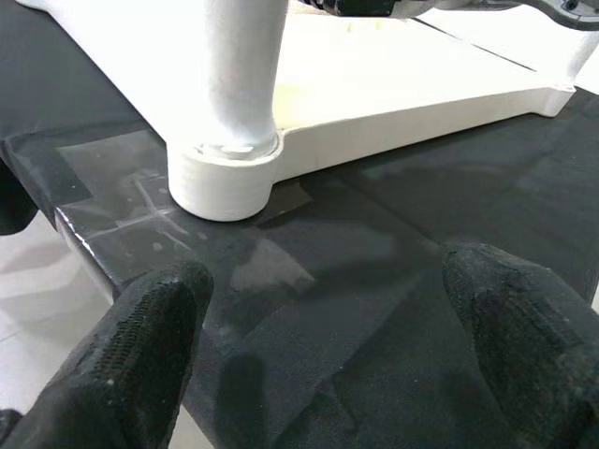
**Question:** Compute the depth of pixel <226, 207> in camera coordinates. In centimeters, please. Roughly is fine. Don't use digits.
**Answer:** Eighteen centimetres.

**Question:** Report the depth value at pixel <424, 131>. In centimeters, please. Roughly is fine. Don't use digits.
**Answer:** Thirty-one centimetres.

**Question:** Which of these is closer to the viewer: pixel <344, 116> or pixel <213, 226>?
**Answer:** Pixel <213, 226>.

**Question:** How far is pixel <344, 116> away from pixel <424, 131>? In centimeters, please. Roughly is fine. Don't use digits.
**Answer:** Eleven centimetres.

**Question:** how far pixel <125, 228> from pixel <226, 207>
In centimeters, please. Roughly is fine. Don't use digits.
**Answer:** Five centimetres.

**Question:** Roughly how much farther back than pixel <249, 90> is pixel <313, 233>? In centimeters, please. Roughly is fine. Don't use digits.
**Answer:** Five centimetres.

